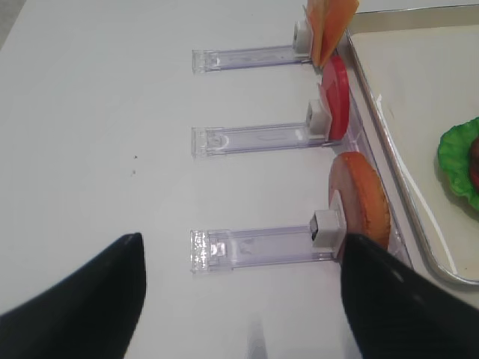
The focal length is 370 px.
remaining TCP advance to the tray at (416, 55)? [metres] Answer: 0.381 m
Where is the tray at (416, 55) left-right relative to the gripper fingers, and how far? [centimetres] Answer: right: 22.5 cm
